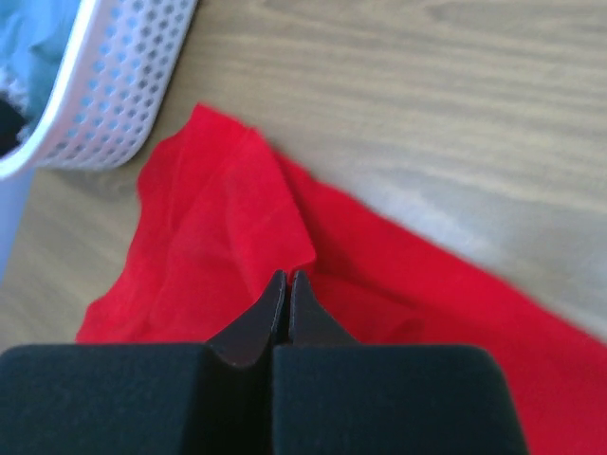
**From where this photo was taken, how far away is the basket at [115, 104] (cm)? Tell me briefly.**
The basket at [115, 104] is at a depth of 25.7 centimeters.

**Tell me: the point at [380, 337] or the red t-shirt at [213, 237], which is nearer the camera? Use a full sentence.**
Between the point at [380, 337] and the red t-shirt at [213, 237], the one more in the foreground is the point at [380, 337].

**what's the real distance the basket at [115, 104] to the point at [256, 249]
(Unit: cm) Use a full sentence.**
The real-world distance between the basket at [115, 104] and the point at [256, 249] is approximately 15.0 centimeters.

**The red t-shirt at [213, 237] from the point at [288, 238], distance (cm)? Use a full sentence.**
The estimated distance from the point at [288, 238] to the red t-shirt at [213, 237] is 6.2 centimeters.

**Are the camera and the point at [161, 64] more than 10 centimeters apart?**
Yep

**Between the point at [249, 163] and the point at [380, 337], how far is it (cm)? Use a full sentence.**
From the point at [380, 337] to the point at [249, 163] it is 12.8 centimeters.

